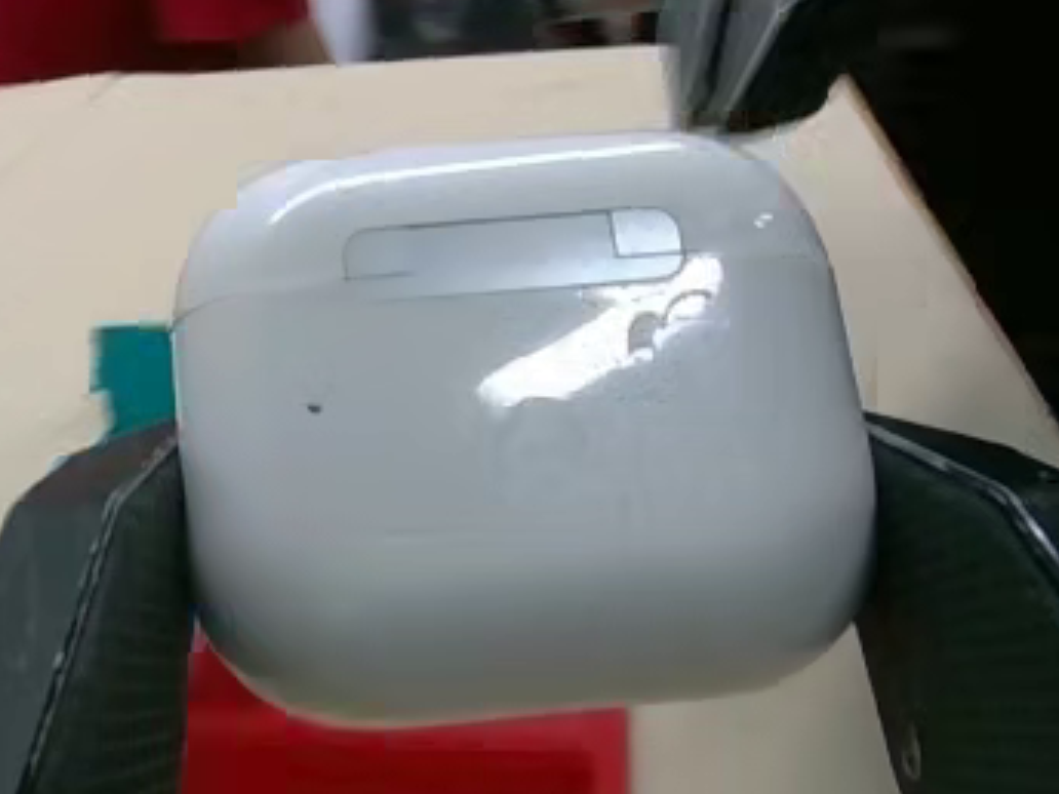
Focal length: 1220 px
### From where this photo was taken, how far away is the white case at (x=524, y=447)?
0.089 metres

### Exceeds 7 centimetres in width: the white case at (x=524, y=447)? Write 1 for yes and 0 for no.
0

